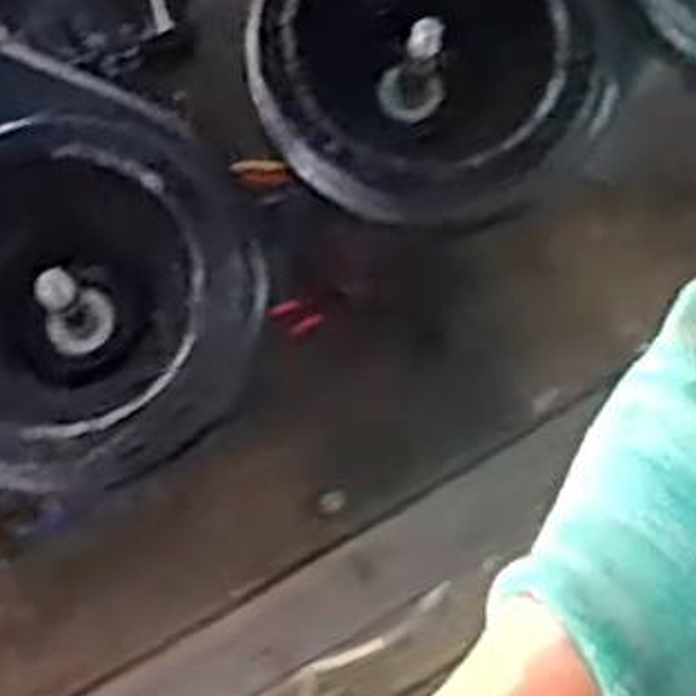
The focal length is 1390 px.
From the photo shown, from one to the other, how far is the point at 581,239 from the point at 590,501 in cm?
27.0

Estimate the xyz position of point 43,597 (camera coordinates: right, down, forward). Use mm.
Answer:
(-128, 103, 593)

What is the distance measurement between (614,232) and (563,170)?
0.035 meters

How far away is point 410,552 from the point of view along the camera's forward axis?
0.620 m

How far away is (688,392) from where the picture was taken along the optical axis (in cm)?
36.5

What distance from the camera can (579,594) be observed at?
0.339 m

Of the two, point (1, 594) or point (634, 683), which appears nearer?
point (634, 683)

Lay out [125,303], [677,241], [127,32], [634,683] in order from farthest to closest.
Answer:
1. [677,241]
2. [127,32]
3. [125,303]
4. [634,683]

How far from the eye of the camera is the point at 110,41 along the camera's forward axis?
1.790ft

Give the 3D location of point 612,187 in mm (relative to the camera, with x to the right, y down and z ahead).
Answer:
(116, -70, 610)

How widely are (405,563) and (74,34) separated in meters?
0.267

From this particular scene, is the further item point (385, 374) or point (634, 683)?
point (385, 374)

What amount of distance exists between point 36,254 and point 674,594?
0.243m

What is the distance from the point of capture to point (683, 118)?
23.38 inches

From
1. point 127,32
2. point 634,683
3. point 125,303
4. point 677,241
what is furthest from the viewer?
point 677,241

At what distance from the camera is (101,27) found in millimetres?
551

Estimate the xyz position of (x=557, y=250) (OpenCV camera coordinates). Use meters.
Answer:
(0.092, -0.043, 0.616)

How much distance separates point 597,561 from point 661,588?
1.7cm

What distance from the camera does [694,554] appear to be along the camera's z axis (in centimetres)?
33.3

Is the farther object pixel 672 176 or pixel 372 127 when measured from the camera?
pixel 672 176

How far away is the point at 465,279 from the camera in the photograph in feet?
2.025

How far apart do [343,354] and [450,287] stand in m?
0.056

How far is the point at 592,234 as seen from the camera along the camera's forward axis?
2.009 feet
